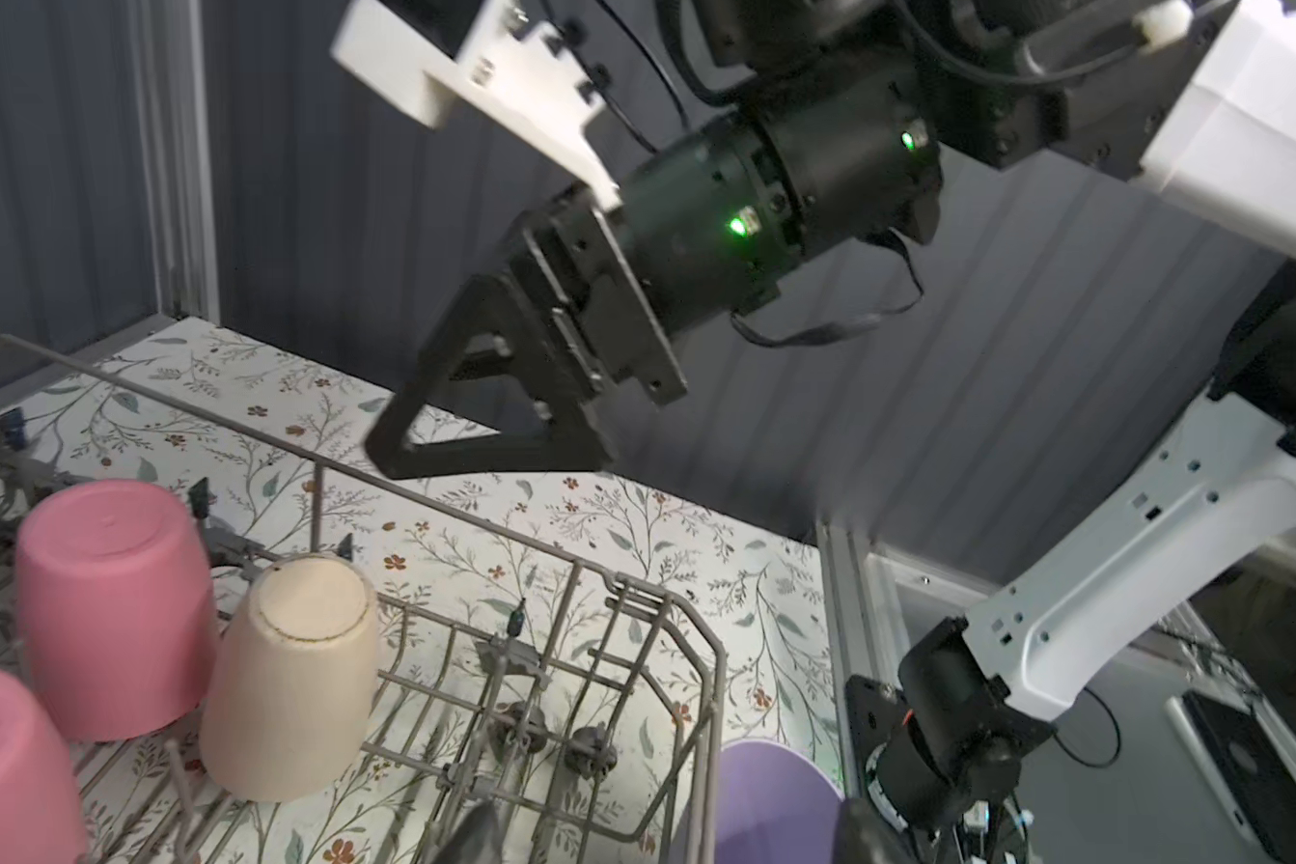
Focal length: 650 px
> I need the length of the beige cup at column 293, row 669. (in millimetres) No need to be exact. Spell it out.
one hundred twenty millimetres
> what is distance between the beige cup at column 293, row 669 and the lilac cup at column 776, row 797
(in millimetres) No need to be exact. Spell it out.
two hundred fifty millimetres
